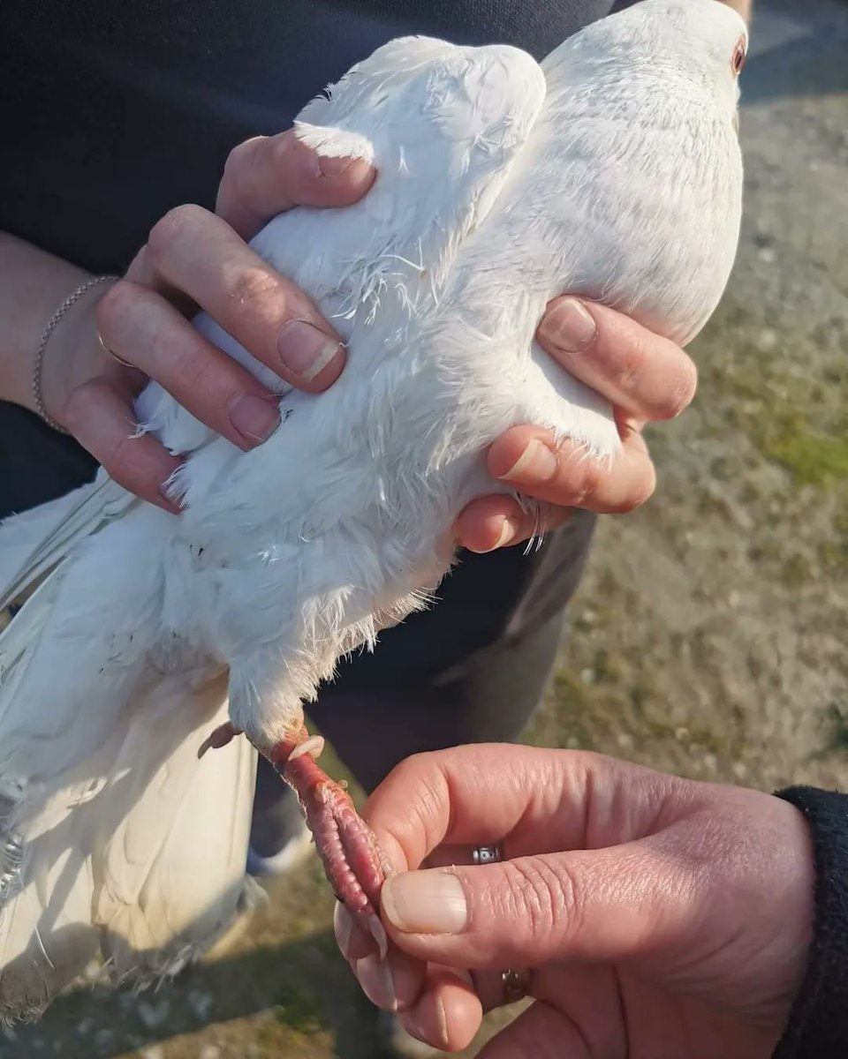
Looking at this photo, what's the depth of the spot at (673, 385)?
0.406 m
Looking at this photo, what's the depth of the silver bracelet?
0.442 m
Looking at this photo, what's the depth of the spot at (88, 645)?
0.411 m
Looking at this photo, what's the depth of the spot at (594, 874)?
0.358 m
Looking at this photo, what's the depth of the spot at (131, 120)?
0.422 m
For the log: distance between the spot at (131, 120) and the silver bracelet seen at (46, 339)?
0.071 m
